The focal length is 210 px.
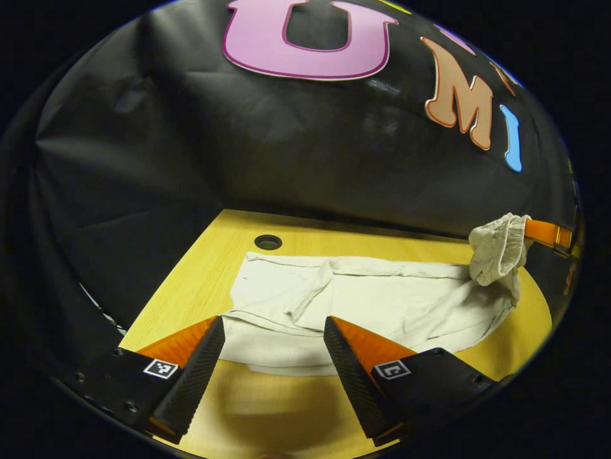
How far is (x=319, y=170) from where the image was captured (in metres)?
0.341

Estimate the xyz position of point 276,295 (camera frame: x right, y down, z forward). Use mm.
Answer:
(-34, 93, 238)

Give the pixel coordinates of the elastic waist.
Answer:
(498, 249)

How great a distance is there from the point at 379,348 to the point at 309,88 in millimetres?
351

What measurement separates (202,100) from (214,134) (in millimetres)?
74

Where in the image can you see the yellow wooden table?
[266, 408]

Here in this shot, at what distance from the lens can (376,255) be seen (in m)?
0.351

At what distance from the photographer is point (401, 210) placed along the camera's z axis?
1.314ft

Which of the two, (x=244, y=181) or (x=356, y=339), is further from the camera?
(x=244, y=181)

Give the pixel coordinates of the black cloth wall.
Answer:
(285, 166)

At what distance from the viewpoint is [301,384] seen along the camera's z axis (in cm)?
14.2

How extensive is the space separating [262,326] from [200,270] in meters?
0.133

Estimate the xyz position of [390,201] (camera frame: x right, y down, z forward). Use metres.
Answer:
(0.174, -0.065, 0.385)

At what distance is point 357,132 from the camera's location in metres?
0.294

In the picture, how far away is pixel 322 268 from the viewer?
0.282 metres

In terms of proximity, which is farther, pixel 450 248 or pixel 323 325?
pixel 450 248

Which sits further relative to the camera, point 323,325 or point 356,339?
point 323,325

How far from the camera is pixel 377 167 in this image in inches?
13.24

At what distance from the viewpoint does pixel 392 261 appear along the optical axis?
30.2 cm

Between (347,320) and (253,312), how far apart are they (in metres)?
0.111
